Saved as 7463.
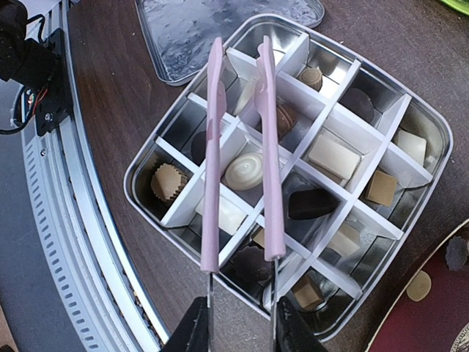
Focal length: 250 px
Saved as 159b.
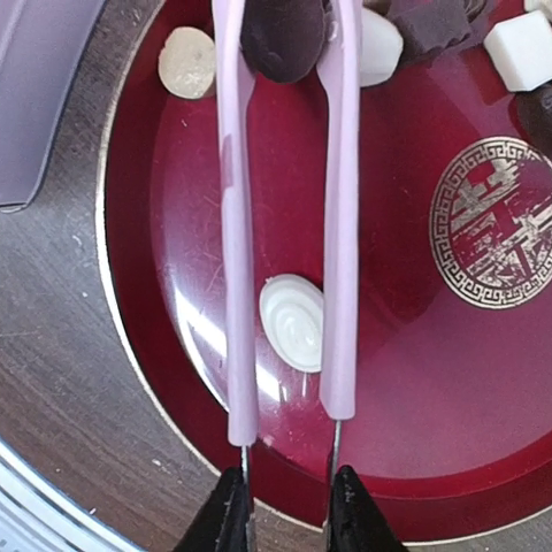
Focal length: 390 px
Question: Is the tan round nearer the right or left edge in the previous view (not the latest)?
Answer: Right

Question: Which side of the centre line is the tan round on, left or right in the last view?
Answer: Left

